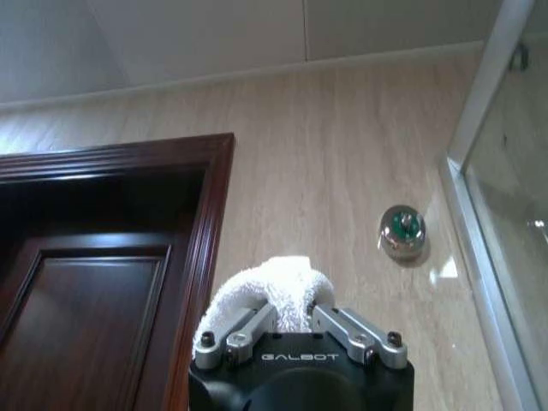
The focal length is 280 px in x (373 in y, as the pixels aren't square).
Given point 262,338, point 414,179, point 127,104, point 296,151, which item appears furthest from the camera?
point 127,104

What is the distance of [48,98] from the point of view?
3.336 ft

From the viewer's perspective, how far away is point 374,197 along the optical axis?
642 mm

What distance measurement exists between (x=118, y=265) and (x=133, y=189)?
0.165 m

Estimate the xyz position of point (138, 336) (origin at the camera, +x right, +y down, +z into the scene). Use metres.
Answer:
(-0.341, 0.234, 0.675)

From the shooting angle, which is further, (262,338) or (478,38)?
(478,38)

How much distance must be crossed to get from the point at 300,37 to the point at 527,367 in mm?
769

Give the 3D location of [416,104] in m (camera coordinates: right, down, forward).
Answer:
(0.378, -0.216, 0.751)

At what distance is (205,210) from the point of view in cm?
68.1

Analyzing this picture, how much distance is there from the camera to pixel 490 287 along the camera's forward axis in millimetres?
490

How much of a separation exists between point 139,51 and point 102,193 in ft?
1.183

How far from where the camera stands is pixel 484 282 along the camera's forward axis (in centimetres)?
49.4

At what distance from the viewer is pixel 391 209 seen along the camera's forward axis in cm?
58.6

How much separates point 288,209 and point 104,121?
2.290ft

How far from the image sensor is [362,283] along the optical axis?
0.559 m

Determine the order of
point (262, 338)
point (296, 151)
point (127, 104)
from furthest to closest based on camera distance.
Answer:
point (127, 104)
point (296, 151)
point (262, 338)

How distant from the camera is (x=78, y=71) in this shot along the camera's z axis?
0.939 metres

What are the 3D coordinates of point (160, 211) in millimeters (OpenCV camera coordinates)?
(-341, 3, 807)

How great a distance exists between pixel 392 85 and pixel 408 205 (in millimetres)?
347

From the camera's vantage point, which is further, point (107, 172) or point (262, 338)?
point (107, 172)

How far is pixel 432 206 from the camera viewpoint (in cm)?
60.8

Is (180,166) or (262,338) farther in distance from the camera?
(180,166)

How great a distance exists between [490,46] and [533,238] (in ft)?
0.817
